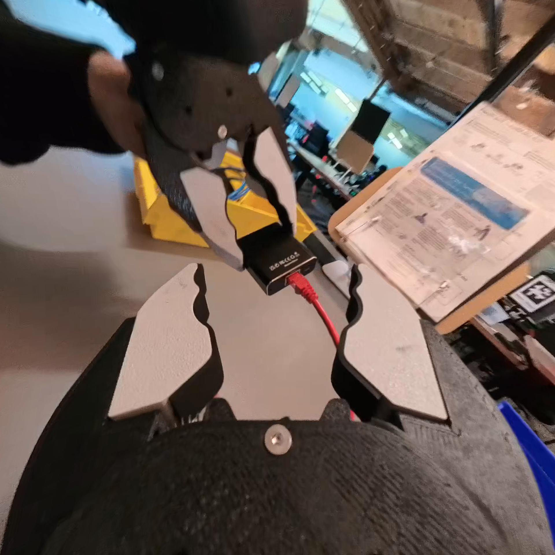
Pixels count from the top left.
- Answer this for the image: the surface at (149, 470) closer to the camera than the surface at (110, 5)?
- Yep.
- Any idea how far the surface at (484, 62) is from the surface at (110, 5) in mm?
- About 6570 mm.
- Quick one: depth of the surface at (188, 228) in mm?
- About 352 mm.
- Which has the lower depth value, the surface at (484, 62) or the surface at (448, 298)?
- The surface at (448, 298).
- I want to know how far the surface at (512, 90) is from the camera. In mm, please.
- About 4349 mm.
